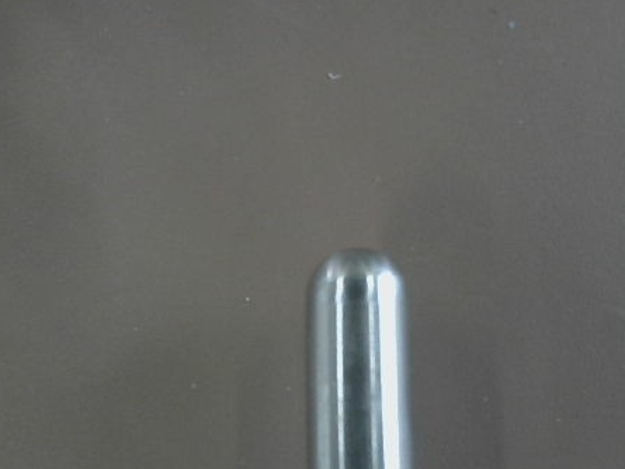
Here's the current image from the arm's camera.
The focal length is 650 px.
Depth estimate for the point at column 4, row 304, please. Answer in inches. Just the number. 7.7
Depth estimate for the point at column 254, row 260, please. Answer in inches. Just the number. 7.3
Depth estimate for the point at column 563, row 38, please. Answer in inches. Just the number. 7.1
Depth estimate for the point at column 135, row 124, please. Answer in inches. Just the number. 7.7
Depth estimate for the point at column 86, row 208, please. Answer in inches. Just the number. 7.7
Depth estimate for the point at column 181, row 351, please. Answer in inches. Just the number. 7.4
